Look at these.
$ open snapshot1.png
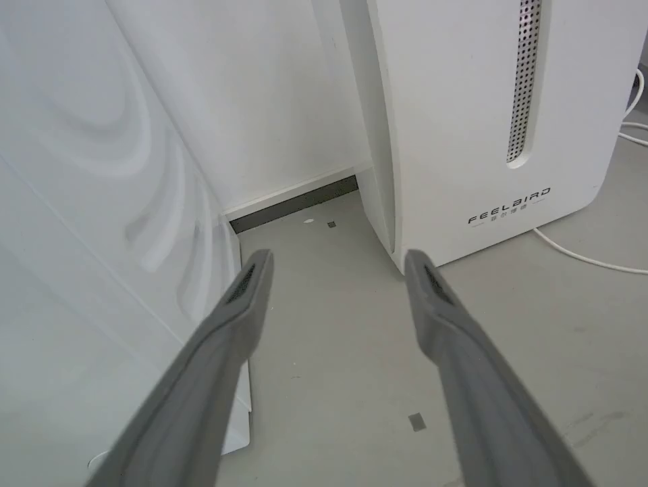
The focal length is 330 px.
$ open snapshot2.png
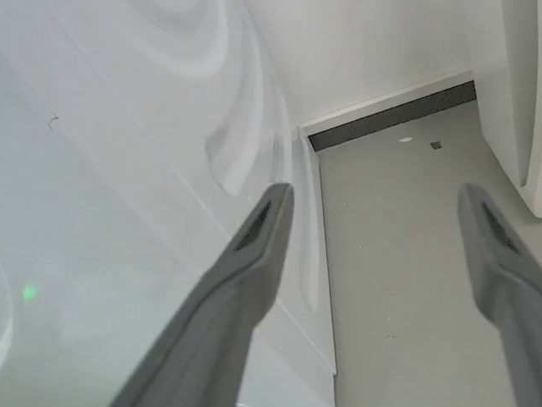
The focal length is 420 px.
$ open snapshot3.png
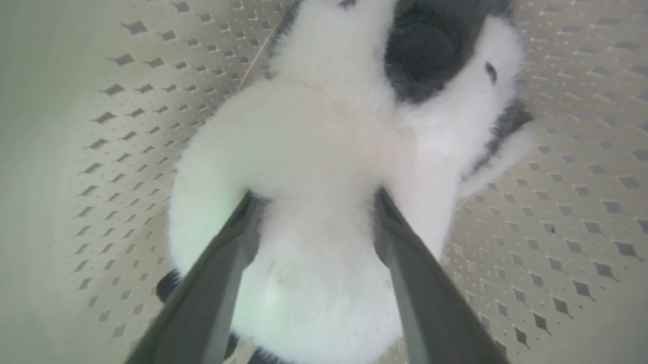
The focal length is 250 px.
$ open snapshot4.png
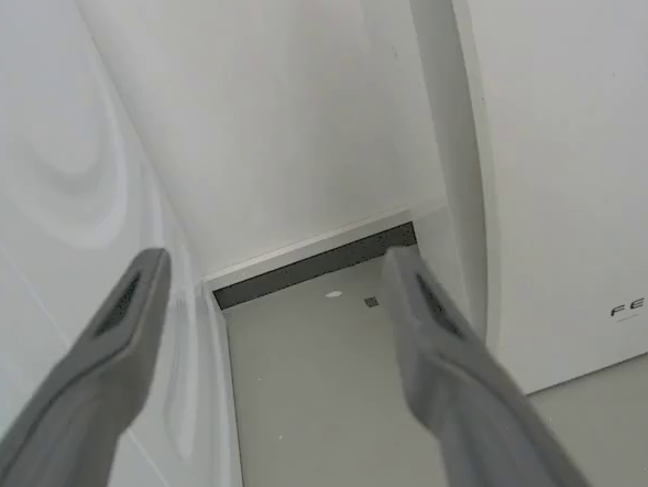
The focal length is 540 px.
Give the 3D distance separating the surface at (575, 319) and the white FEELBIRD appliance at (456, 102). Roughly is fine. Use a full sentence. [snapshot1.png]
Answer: The straight-line distance between the surface at (575, 319) and the white FEELBIRD appliance at (456, 102) is 36 centimetres.
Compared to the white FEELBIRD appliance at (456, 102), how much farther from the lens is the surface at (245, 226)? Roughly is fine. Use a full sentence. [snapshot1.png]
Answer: How much farther the surface at (245, 226) is than the white FEELBIRD appliance at (456, 102) from the camera: 47 centimetres.
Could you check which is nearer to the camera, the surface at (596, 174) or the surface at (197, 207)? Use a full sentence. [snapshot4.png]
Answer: Comparing how far the surface at (596, 174) and the surface at (197, 207) are from the camera, the nearer is the surface at (596, 174).
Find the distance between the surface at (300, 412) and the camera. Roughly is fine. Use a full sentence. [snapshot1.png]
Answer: Measured from the camera, the surface at (300, 412) is 49 centimetres away.
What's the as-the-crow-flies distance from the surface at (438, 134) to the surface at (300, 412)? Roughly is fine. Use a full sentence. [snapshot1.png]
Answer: distance from the surface at (438, 134) to the surface at (300, 412) is roughly 43 centimetres
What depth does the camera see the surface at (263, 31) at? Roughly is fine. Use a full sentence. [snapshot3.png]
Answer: The surface at (263, 31) appears at a camera distance of 16 centimetres.
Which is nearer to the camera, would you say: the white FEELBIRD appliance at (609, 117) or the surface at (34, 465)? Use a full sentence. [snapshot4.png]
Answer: Out of the white FEELBIRD appliance at (609, 117) and the surface at (34, 465), closest to the camera is the surface at (34, 465).
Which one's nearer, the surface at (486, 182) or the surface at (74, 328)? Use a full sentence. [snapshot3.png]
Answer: In the depth comparison of the surface at (486, 182) and the surface at (74, 328), the closer one is the surface at (74, 328).
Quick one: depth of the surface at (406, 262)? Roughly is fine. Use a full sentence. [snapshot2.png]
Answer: The camera is separated from the surface at (406, 262) by 57 centimetres.
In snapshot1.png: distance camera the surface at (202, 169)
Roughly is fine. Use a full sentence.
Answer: The distance between the lens and the surface at (202, 169) is 74 centimetres.
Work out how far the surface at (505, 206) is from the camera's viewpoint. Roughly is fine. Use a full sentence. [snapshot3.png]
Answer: From where the picture was taken, the surface at (505, 206) is about 16 centimetres away.
